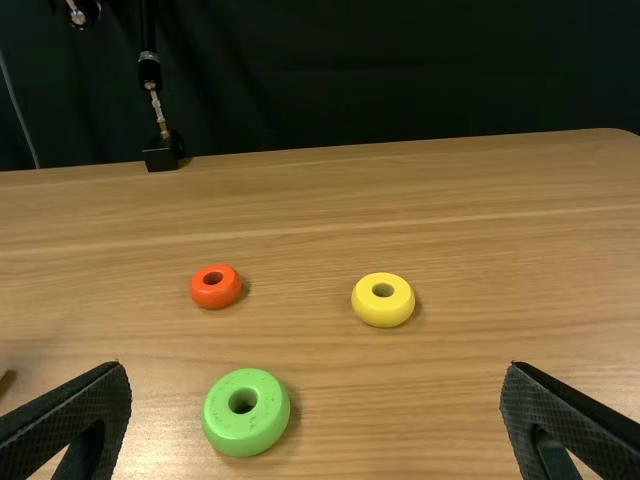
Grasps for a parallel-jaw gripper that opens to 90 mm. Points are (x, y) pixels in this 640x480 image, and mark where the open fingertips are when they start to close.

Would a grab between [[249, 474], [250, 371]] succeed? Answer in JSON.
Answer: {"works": true}

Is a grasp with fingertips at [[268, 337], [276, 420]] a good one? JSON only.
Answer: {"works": false, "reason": "finger_hits_object"}

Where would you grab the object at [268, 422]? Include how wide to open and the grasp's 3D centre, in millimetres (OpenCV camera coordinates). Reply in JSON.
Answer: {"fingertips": [[188, 442], [303, 394]], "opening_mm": 74, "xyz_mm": [-40, 110, 240]}

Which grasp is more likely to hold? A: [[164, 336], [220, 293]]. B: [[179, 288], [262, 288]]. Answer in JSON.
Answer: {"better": "B", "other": "finger_hits_object"}

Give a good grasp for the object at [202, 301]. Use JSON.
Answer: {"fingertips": [[180, 304], [253, 282]]}

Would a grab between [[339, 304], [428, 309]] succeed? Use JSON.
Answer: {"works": true}

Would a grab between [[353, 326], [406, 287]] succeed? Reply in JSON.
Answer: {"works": true}

